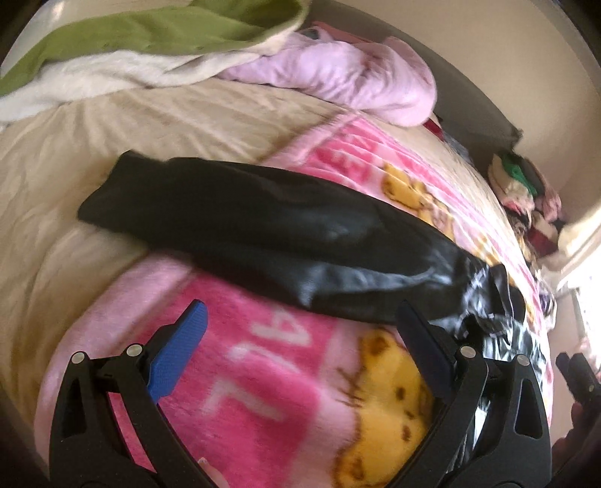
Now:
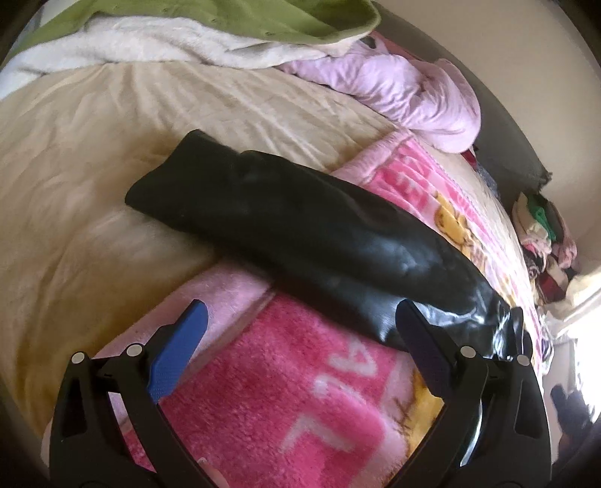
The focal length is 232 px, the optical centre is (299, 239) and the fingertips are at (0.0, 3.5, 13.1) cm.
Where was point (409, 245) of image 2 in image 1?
[337, 213]
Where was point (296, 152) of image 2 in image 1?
[224, 150]
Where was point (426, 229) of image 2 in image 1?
[362, 198]
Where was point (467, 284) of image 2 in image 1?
[419, 245]
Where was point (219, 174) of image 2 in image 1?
[148, 183]
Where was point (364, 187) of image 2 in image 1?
[291, 169]
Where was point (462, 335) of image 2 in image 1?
[418, 296]
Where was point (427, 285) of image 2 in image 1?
[363, 250]
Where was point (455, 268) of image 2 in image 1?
[401, 230]
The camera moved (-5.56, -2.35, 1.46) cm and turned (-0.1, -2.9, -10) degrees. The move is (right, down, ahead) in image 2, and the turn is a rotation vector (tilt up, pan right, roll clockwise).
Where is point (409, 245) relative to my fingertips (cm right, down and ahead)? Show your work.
Same point in image 1: (337, 213)
Lens distortion: too large to triangulate
Depth: about 20.3 cm
Right of the camera: about 10.5 cm
Down from the camera: about 0.6 cm
From the fingertips = (right, down, depth) - fingertips = (10.5, 0.6, 20.3) - (0.0, 3.5, 13.1) = (10.5, -2.9, 7.2) cm
Between the fingers? no
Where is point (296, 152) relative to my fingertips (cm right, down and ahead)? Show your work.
Same point in image 1: (224, 150)
Lens distortion: too large to triangulate
Depth: about 26.0 cm
Right of the camera: about -0.4 cm
Down from the camera: about -10.3 cm
From the fingertips = (right, down, depth) - fingertips = (-0.4, -10.3, 26.0) - (0.0, 3.5, 13.1) = (-0.4, -13.8, 12.9) cm
Between the fingers? no
